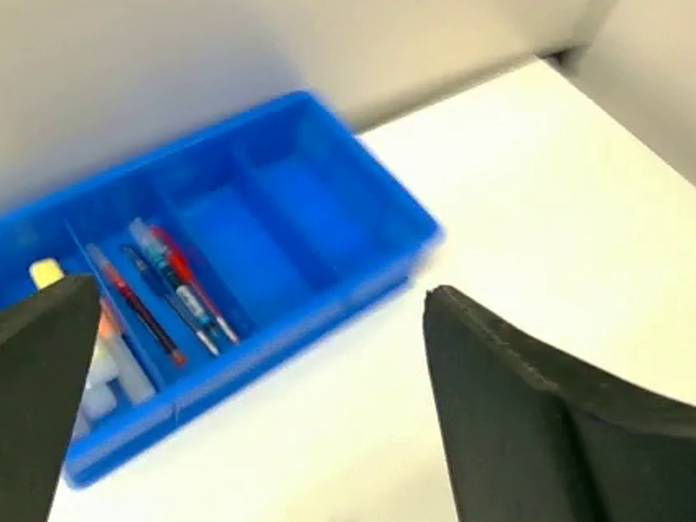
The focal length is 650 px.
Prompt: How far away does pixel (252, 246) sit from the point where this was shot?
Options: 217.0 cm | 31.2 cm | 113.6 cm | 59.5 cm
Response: 59.5 cm

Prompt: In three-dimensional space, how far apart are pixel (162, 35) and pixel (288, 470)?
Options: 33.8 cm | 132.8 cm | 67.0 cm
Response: 33.8 cm

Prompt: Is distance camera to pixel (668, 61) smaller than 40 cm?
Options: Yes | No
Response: No

